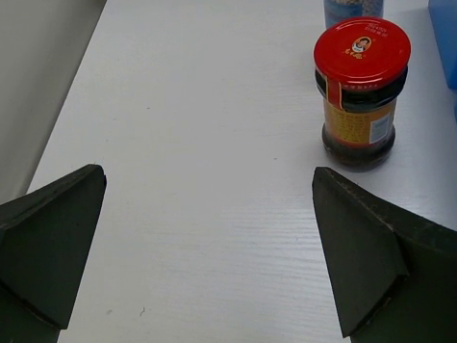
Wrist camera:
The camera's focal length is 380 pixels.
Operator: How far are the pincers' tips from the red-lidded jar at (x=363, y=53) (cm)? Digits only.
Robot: 17.4
